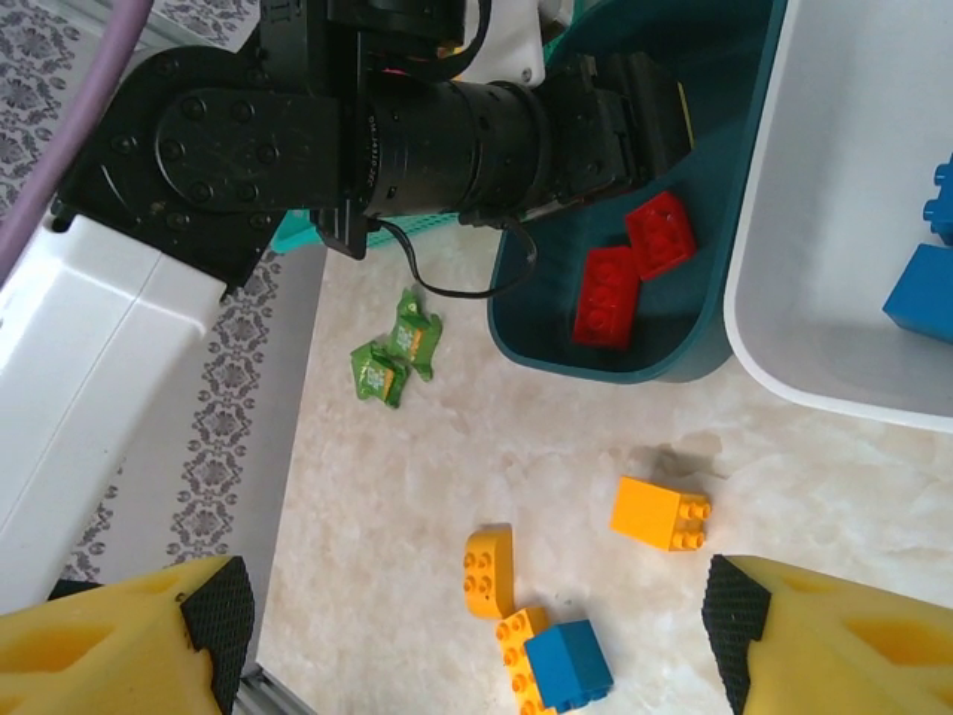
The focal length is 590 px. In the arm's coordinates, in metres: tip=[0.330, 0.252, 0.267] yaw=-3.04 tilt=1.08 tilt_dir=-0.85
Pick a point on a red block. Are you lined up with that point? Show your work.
Red block: pixel (660, 230)
Spot straight below the gripper: (908, 574)
Gap right in the image ≈ -0.078 m
Gap up in the image ≈ 0.200 m
Image right, in the arm's axes = (cos(yaw), sin(yaw)) = (cos(-3.04), sin(-3.04)) = (-0.995, -0.101)
Image up, in the arm's axes = (-sin(yaw), cos(yaw)) = (0.101, -0.995)
Move = gap right * image right + gap up * image up = -0.078 * (-0.995, -0.101) + 0.200 * (0.101, -0.995) = (0.098, -0.191) m
Goal = tip + move = (0.330, 0.252) + (0.098, -0.191) = (0.428, 0.061) m
Length of the move = sqrt(0.098^2 + (-0.191)^2) = 0.215 m
Lined up (within 0.02 m)? 0.215 >= 0.02, so no
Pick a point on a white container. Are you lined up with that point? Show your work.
White container: pixel (855, 134)
Spot straight below the gripper: (908, 574)
Gap right in the image ≈ 0.027 m, ignoring height (the point only appears left of the landing spot because of the viewpoint)
Gap up in the image ≈ 0.216 m
Image right, in the arm's axes = (cos(yaw), sin(yaw)) = (cos(-3.04), sin(-3.04)) = (-0.995, -0.101)
Image up, in the arm's axes = (-sin(yaw), cos(yaw)) = (0.101, -0.995)
Move = gap right * image right + gap up * image up = 0.027 * (-0.995, -0.101) + 0.216 * (0.101, -0.995) = (-0.005, -0.218) m
Goal = tip + move = (0.330, 0.252) + (-0.005, -0.218) = (0.325, 0.034) m
Length of the move = sqrt((-0.005)^2 + (-0.218)^2) = 0.218 m
Lined up (within 0.02 m)? 0.218 >= 0.02, so no
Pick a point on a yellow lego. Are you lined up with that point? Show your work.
Yellow lego: pixel (663, 517)
Spot straight below the gripper: (908, 574)
Gap right in the image ≈ -0.096 m
Gap up in the image ≈ 0.030 m
Image right, in the arm's axes = (cos(yaw), sin(yaw)) = (cos(-3.04), sin(-3.04)) = (-0.995, -0.101)
Image up, in the arm's axes = (-sin(yaw), cos(yaw)) = (0.101, -0.995)
Move = gap right * image right + gap up * image up = -0.096 * (-0.995, -0.101) + 0.030 * (0.101, -0.995) = (0.099, -0.020) m
Goal = tip + move = (0.330, 0.252) + (0.099, -0.020) = (0.429, 0.232) m
Length of the move = sqrt(0.099^2 + (-0.020)^2) = 0.101 m
Lined up (within 0.02 m)? 0.101 >= 0.02, so no
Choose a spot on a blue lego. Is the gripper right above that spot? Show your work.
Blue lego: pixel (571, 671)
Spot straight below the gripper: (908, 574)
Gap right in the image ≈ -0.167 m
Gap up in the image ≈ -0.050 m
Image right, in the arm's axes = (cos(yaw), sin(yaw)) = (cos(-3.04), sin(-3.04)) = (-0.995, -0.101)
Image up, in the arm's axes = (-sin(yaw), cos(yaw)) = (0.101, -0.995)
Move = gap right * image right + gap up * image up = -0.167 * (-0.995, -0.101) + (-0.050) * (0.101, -0.995) = (0.161, 0.067) m
Goal = tip + move = (0.330, 0.252) + (0.161, 0.067) = (0.491, 0.319) m
Length of the move = sqrt(0.161^2 + 0.067^2) = 0.174 m
Lined up (within 0.02 m)? 0.174 >= 0.02, so no
